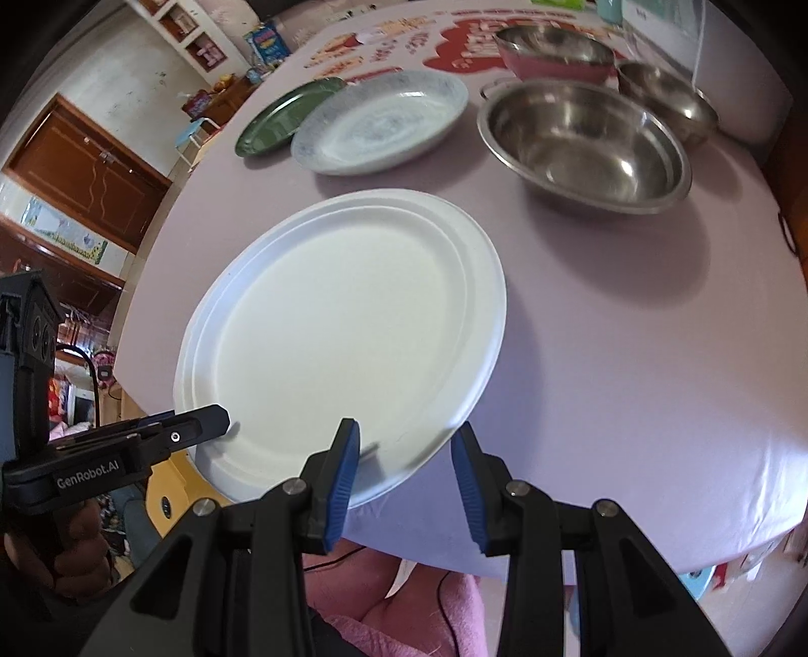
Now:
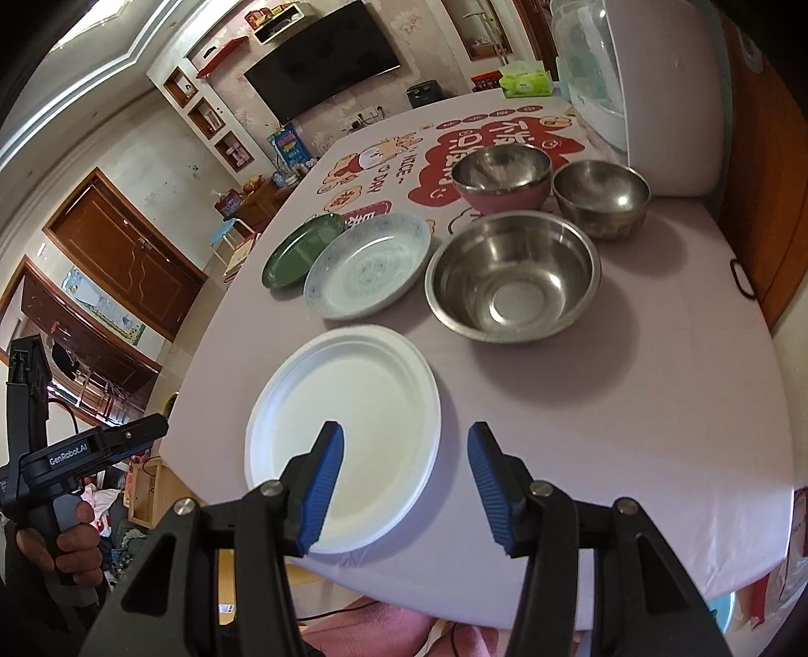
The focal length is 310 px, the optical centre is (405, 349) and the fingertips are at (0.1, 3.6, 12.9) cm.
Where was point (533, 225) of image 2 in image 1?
[608, 103]
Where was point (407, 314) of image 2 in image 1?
[436, 172]
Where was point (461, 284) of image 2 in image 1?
[517, 135]
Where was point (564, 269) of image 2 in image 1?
[640, 156]
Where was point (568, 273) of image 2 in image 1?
[645, 162]
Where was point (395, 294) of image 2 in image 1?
[420, 148]
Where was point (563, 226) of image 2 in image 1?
[643, 114]
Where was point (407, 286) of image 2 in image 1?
[435, 141]
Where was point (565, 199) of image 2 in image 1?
[639, 88]
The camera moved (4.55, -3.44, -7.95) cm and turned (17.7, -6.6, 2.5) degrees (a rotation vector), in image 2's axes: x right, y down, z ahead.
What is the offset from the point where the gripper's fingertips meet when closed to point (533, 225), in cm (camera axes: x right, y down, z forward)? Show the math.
Same point in image 1: (608, 103)
Lens distortion: too large to triangulate
Depth ≈ 26.2 cm
Right of the camera ≈ 12.2 cm
Down from the camera ≈ -11.8 cm
From the fingertips = (right, down, depth) - fingertips = (12.2, -11.8, 26.2) - (0.1, 3.6, 12.9) = (12.1, -15.4, 13.3) cm
Would closing now pinch that exact spot? no
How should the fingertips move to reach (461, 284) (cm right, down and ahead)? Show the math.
Same point in image 1: (517, 135)
Lens distortion: too large to triangulate
Depth ≈ 28.8 cm
Right of the camera ≈ 5.3 cm
Down from the camera ≈ -6.2 cm
From the fingertips = (right, down, depth) - fingertips = (5.3, -6.2, 28.8) - (0.1, 3.6, 12.9) = (5.2, -9.8, 15.9) cm
Would closing now pinch that exact spot? no
